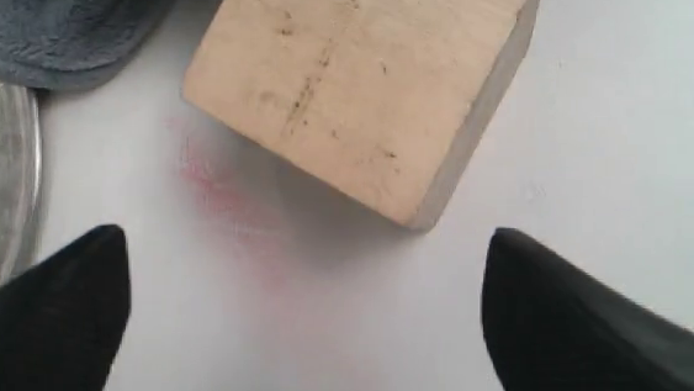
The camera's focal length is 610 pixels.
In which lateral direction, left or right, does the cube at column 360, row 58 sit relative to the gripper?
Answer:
The cube at column 360, row 58? right.
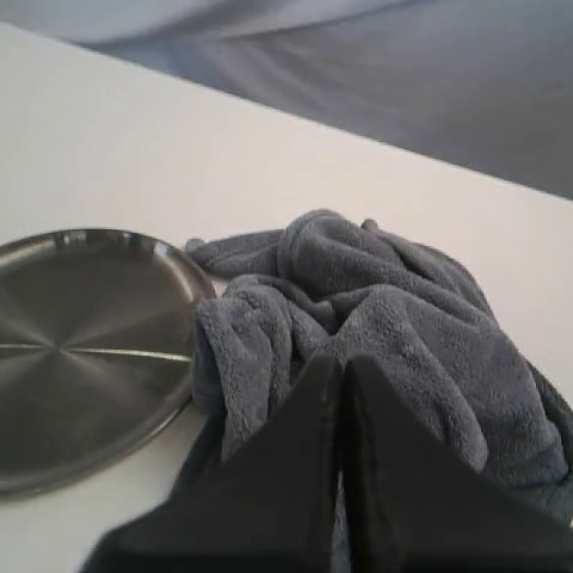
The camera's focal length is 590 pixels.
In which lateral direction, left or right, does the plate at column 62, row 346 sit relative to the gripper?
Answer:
The plate at column 62, row 346? left.
